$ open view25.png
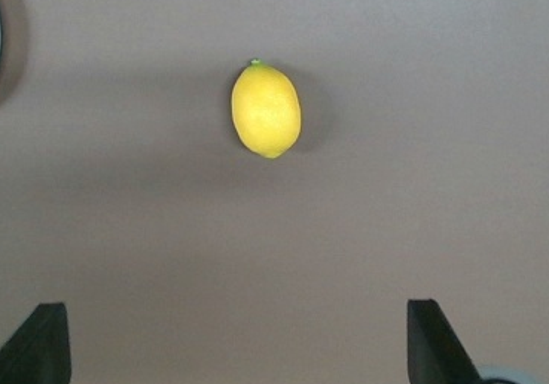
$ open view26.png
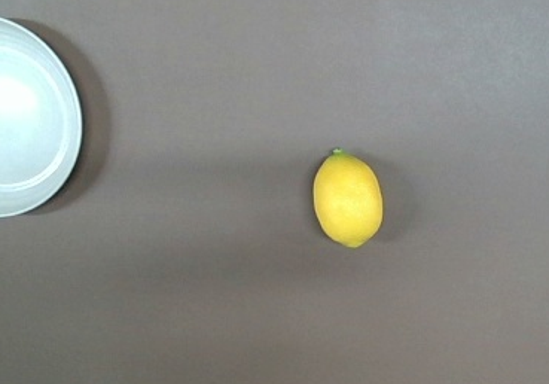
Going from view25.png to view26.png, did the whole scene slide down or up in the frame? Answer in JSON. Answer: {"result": "down"}
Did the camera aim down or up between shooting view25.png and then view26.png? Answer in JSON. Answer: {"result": "up"}
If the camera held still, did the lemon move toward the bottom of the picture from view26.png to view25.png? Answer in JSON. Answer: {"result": "no"}
